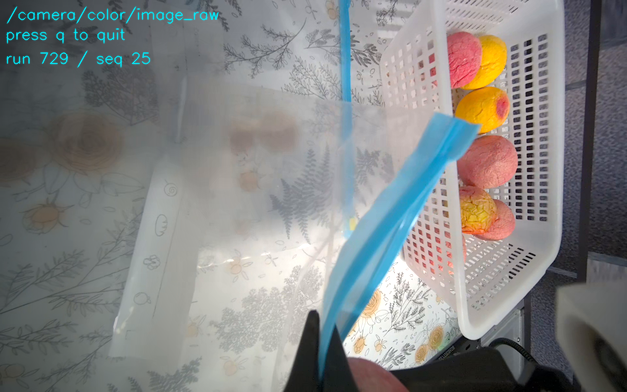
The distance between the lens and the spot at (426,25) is 192 millimeters.
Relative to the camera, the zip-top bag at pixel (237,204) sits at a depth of 210 millimeters.
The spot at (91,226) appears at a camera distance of 163 millimeters.
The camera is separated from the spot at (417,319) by 350 millimeters.
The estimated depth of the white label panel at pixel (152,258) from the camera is 182 millimeters.
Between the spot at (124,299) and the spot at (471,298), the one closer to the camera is the spot at (124,299).
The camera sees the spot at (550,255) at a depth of 320 millimeters.
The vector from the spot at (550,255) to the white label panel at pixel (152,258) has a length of 497 millimeters.
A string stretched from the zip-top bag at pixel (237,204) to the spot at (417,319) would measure 327 millimeters.
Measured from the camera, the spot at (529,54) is 304 millimeters away.
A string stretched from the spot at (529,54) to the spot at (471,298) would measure 320 millimeters.
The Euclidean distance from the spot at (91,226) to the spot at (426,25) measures 309 millimeters.
